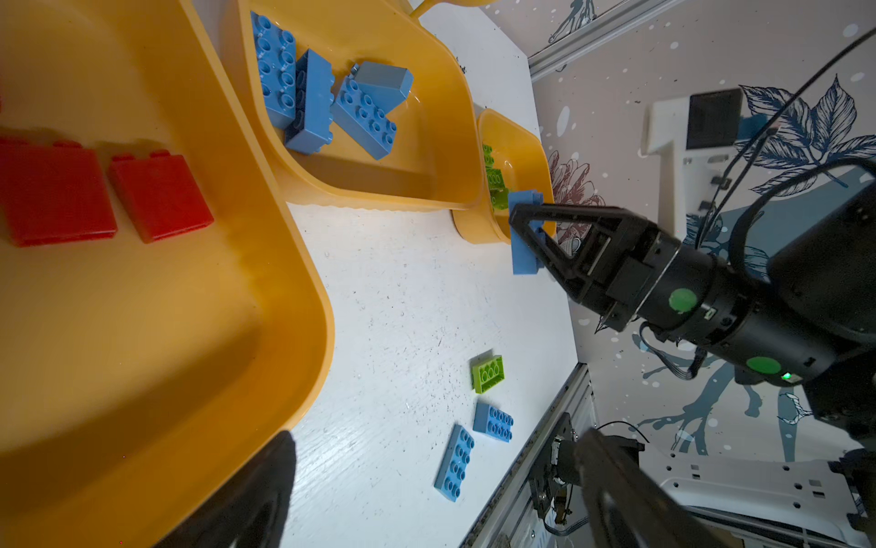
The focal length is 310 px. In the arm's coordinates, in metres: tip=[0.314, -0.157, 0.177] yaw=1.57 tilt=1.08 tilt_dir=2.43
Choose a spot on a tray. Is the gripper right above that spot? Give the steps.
Tray: at (169, 343)
Where the gripper would land: (263, 408)
Offset right in the image ≈ -0.037 m
Offset up in the image ≈ 0.032 m
Image right, in the arm's axes = (cos(yaw), sin(yaw)) = (cos(1.57), sin(1.57)) = (0.001, 1.000)
Image up, in the arm's axes = (-sin(yaw), cos(yaw)) = (-1.000, 0.001)
Move = offset right · image right + offset up · image up = -0.037 · (0.001, 1.000) + 0.032 · (-1.000, 0.001) = (-0.032, -0.037) m
Target = tip + move = (0.314, -0.157) + (-0.032, -0.037) = (0.282, -0.194) m
Distance to move = √((-0.032)² + (-0.037)²) = 0.049 m
Lined up (within 0.02 m)? 0.049 ≥ 0.02, so no
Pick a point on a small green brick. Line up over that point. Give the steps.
Small green brick: at (488, 373)
Where the gripper would land: (263, 408)
Offset right in the image ≈ 0.295 m
Offset up in the image ≈ 0.004 m
Image right, in the arm's axes = (cos(yaw), sin(yaw)) = (cos(1.57), sin(1.57)) = (0.001, 1.000)
Image up, in the arm's axes = (-sin(yaw), cos(yaw)) = (-1.000, 0.001)
Move = offset right · image right + offset up · image up = 0.295 · (0.001, 1.000) + 0.004 · (-1.000, 0.001) = (-0.004, 0.295) m
Target = tip + move = (0.314, -0.157) + (-0.004, 0.295) = (0.310, 0.138) m
Distance to move = √((-0.004)² + 0.295²) = 0.295 m
Lined up before the move (within 0.02 m)? 0.295 ≥ 0.02, so no
